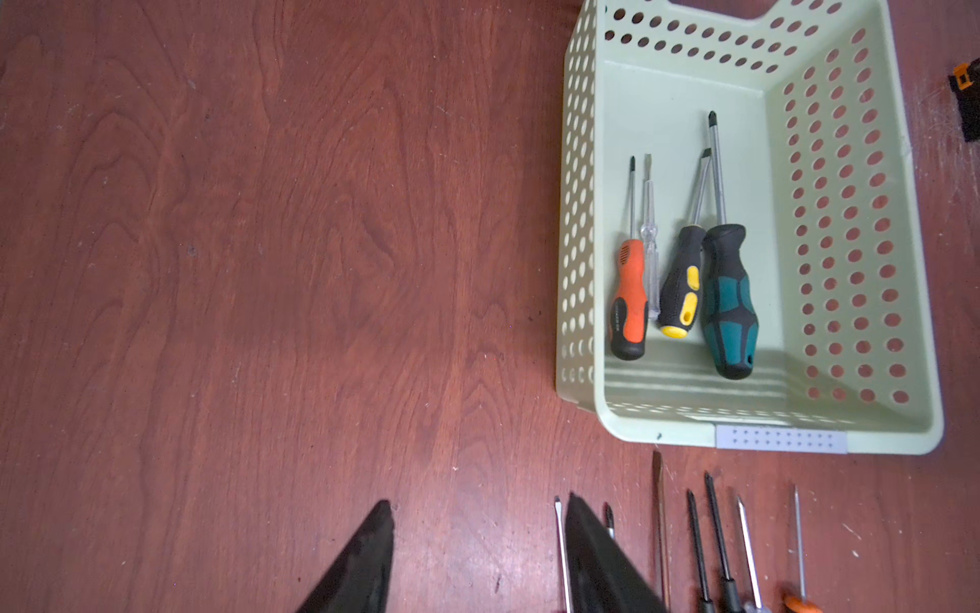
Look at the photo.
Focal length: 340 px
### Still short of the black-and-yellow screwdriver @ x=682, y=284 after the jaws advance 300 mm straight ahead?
No.

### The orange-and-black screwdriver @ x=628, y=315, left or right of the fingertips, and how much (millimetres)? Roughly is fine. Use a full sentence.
The lateral move that lines the hand up with the orange-and-black screwdriver @ x=628, y=315 is 101 mm to the right.

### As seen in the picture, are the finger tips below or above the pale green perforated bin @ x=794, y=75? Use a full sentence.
The finger tips appear below the pale green perforated bin @ x=794, y=75 in the picture.

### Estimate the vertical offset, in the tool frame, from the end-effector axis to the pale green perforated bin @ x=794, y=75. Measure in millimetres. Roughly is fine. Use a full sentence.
The vertical component of the pale green perforated bin's offset from the gripper axis, in the wrist image, is 124 mm up.

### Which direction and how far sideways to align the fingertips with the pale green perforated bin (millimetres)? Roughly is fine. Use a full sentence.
The lateral shift required before the jaws line up with the pale green perforated bin is 264 mm to the right.

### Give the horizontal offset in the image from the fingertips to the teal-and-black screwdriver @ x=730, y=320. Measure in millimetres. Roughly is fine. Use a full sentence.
With respect to the gripper tips, the lateral displacement of the teal-and-black screwdriver @ x=730, y=320 is 177 mm to the right.

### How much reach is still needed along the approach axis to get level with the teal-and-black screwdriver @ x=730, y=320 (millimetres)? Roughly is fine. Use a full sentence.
Looking down the gripper's axis, the fingertips are behind the teal-and-black screwdriver @ x=730, y=320 by 156 mm.

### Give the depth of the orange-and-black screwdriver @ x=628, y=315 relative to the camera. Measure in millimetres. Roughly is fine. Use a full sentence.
The distance between the lens and the orange-and-black screwdriver @ x=628, y=315 is 243 mm.

